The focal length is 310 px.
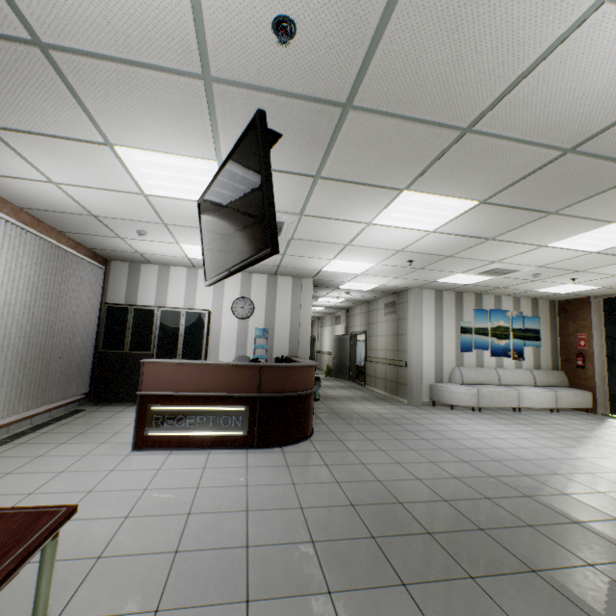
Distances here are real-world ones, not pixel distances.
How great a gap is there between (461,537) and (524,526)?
0.69 meters

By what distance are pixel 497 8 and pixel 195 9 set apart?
1594mm

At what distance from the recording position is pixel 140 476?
3.36m

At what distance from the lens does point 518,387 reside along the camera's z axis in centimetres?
850

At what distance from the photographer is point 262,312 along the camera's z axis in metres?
7.98

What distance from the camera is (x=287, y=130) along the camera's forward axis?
258 cm

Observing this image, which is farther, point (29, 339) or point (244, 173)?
point (29, 339)

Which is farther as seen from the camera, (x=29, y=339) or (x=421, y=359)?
(x=421, y=359)

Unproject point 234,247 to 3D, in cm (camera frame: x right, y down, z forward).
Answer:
(-56, -46, 233)

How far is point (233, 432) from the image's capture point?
4324mm

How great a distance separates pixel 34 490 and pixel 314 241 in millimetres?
4648

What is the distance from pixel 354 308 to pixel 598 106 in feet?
38.2

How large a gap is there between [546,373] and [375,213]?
28.7 feet

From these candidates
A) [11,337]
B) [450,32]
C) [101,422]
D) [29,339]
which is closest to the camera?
[450,32]

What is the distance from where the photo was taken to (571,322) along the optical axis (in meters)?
9.36

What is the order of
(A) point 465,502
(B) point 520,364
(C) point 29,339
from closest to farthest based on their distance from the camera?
(A) point 465,502, (C) point 29,339, (B) point 520,364

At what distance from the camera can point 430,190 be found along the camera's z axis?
3.43 m

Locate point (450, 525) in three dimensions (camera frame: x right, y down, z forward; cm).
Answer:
(126, 192, 272)

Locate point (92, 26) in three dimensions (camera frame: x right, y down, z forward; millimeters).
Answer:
(-1250, -1635, 1789)

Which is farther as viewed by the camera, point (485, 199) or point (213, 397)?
point (213, 397)

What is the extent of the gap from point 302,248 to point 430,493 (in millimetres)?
4195

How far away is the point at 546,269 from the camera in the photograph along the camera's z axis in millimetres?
6305

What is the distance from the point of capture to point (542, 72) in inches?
76.5
